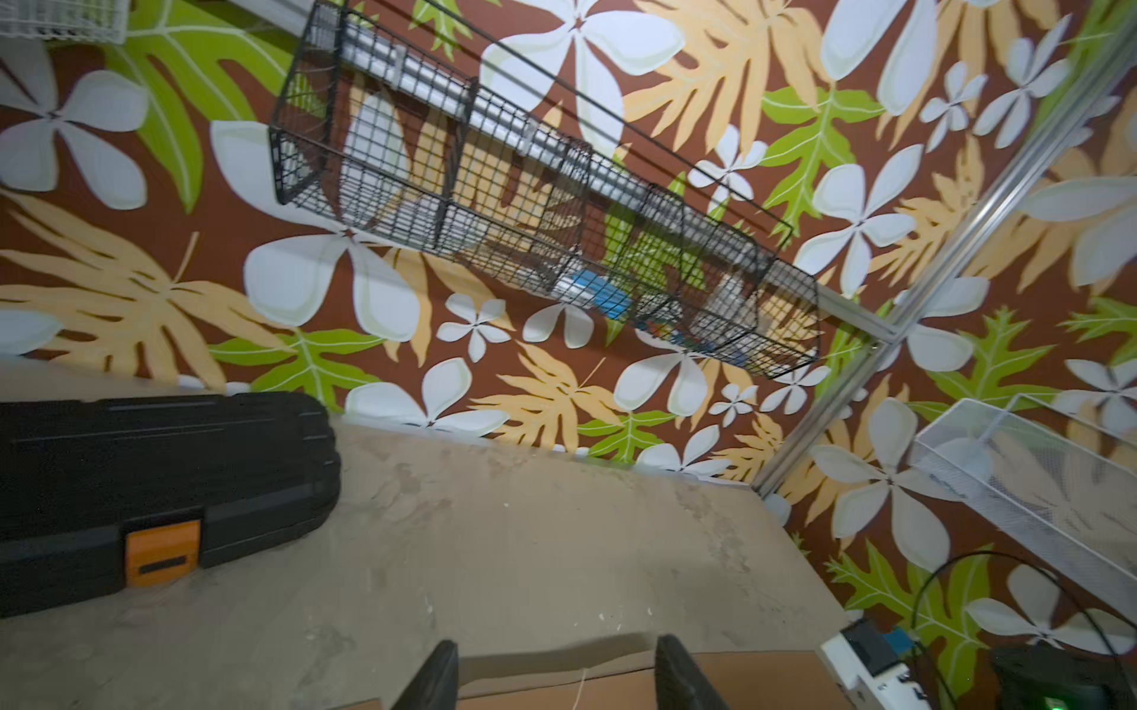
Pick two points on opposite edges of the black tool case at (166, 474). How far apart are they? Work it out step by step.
Real span ≈ 13.6 cm
Edges: (164, 397), (171, 578)
Apparent span = √((171 - 164)² + (578 - 397)²) = 181 px
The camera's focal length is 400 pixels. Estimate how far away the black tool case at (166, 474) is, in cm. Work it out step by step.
Depth = focal length × real span / apparent span = 400 × 13.6 / 181 = 30.1 cm
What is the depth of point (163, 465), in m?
0.29
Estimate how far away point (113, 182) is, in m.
0.37
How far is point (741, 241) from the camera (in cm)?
51.7
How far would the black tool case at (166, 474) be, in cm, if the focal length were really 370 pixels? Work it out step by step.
Depth = focal length × real span / apparent span = 370 × 13.6 / 181 = 27.8 cm
